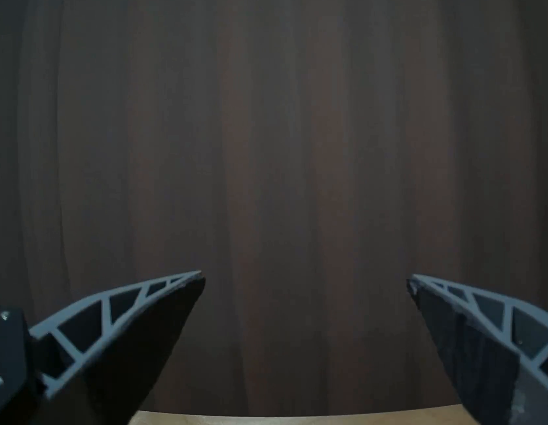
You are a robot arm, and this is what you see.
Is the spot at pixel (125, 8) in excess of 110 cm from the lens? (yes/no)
No.
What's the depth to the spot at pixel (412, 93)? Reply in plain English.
Along the camera's viewing axis, the spot at pixel (412, 93) is 66.8 cm out.
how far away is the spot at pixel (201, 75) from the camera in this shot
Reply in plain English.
In this image, the depth of the spot at pixel (201, 75) is roughly 74.8 cm.
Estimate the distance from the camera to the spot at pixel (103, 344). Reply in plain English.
In camera coordinates, the spot at pixel (103, 344) has a depth of 7.0 cm.
